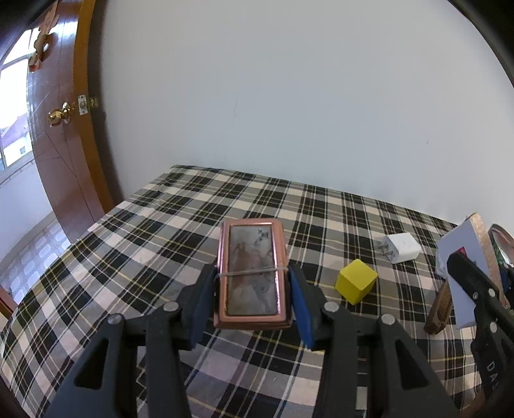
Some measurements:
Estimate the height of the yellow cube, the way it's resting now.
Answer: 27 millimetres.
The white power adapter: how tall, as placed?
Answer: 22 millimetres.
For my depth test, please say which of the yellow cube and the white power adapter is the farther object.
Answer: The white power adapter.
